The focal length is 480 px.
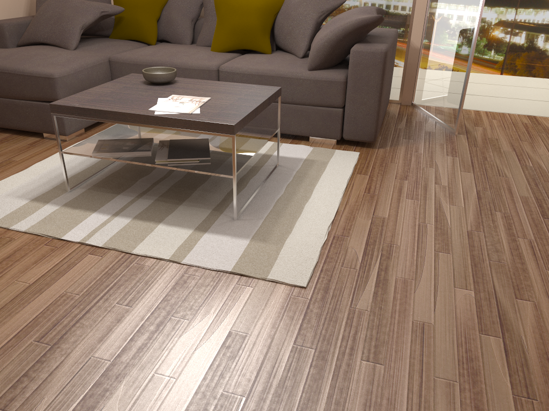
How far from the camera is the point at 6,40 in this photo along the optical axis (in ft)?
13.9

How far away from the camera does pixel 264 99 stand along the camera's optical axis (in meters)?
2.83

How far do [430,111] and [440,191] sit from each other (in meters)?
1.70

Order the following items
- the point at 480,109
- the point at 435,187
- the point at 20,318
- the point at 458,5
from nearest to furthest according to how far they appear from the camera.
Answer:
the point at 20,318 → the point at 435,187 → the point at 458,5 → the point at 480,109

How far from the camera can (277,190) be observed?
3.00 meters

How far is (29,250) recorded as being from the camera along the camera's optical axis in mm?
2350

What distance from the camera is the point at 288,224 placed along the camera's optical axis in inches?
103

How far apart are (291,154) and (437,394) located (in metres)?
2.25

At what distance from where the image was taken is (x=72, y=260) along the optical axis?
7.48ft

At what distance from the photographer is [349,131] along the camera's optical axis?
3.67 meters

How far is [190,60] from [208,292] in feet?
7.88

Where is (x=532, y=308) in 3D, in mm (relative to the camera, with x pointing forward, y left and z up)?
(2030, -1100, -441)

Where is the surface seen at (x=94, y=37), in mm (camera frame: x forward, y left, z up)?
(4715, 1784, 1667)

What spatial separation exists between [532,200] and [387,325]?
1.64 meters

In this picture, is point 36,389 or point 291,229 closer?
point 36,389

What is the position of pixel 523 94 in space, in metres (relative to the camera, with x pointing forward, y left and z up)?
(5.34, -2.80, 1.24)

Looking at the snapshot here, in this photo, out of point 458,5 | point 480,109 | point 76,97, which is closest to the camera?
point 76,97

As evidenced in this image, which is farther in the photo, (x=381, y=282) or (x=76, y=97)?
(x=76, y=97)

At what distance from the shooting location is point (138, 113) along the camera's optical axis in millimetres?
2524

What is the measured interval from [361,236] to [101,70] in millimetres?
2686

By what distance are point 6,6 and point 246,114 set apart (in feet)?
11.9

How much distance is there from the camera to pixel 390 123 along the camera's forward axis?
4.30 m

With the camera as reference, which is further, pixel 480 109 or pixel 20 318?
pixel 480 109
